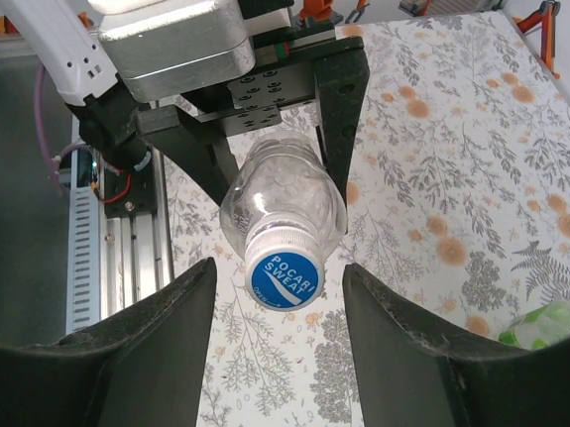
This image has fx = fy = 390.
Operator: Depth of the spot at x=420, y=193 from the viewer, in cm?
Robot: 58.8 centimetres
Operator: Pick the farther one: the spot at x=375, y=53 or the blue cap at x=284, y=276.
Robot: The spot at x=375, y=53
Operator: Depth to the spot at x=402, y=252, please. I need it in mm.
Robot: 540 millimetres
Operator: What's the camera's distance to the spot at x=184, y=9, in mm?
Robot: 107 millimetres
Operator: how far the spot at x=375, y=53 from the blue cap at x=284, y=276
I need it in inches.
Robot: 27.3 inches
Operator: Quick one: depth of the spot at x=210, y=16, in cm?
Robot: 10.8 centimetres
